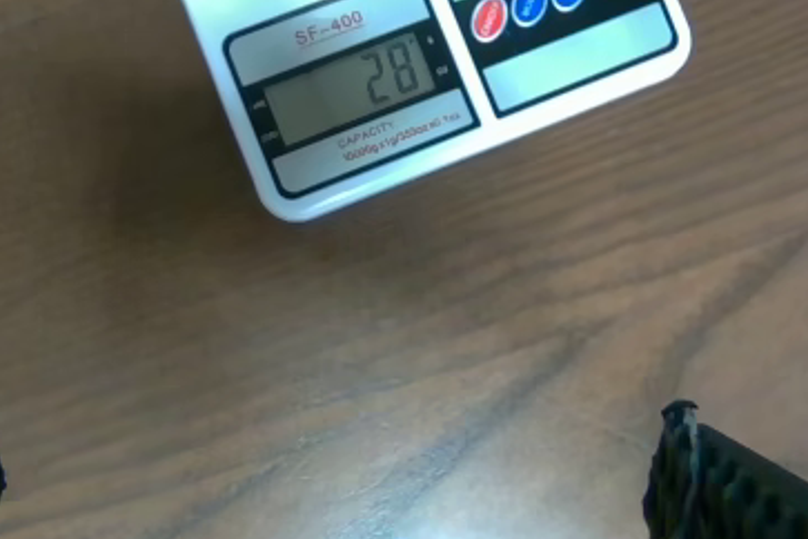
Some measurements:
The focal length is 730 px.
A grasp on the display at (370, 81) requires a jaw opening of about 2.0 cm.
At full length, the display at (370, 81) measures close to 5.0 cm.
